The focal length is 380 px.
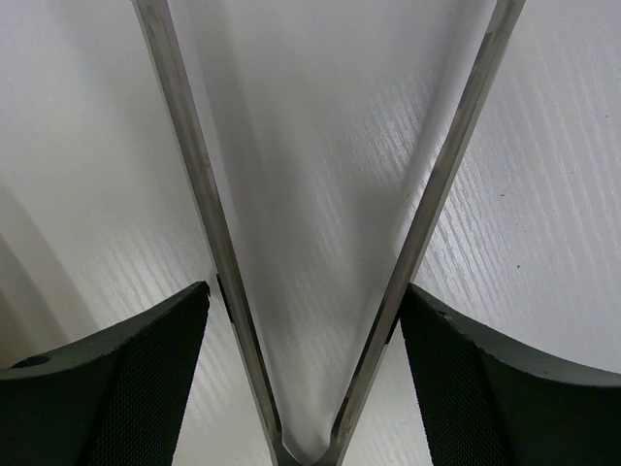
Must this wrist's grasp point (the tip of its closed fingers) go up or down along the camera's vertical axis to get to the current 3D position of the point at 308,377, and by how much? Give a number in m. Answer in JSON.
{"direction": "down", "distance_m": 0.039}

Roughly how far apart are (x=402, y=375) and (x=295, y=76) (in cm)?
12.5

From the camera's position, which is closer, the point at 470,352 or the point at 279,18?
the point at 470,352

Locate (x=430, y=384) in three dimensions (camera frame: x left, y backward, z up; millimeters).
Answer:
(-35, -111, -44)

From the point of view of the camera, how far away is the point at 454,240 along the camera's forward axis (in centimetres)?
14.4

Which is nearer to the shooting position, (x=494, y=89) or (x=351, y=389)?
(x=494, y=89)

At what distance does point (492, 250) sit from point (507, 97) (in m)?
0.06

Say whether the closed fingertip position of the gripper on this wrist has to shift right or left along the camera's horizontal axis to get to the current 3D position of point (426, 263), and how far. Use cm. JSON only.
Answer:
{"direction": "right", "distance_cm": 4.9}

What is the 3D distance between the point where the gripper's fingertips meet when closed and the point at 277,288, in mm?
10

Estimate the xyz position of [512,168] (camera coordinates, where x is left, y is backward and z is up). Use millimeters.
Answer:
(-73, -137, 25)

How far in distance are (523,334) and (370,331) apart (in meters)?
0.06

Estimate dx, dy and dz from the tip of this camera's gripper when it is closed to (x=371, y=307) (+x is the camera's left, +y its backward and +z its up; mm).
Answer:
(-28, -3, -8)

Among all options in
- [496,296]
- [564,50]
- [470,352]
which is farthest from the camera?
[496,296]

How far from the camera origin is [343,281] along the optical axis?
15.0cm

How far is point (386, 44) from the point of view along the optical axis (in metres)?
0.13

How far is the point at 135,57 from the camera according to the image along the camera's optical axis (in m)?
0.13

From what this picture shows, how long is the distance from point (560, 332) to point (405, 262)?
0.07 m

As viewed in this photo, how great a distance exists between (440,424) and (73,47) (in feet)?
0.56

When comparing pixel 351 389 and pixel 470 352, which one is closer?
pixel 470 352

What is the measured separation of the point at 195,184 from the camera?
143mm

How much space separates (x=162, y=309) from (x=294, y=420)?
3.54 inches

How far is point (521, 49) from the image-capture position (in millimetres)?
128

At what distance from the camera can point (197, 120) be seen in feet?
0.45

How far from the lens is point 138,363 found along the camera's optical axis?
0.286 feet

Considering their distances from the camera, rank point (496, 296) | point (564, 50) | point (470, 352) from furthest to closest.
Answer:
point (496, 296) → point (564, 50) → point (470, 352)

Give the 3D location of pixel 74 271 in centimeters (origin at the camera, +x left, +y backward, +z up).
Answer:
(9.6, -15.4, -1.4)

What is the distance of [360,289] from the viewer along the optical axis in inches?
5.92
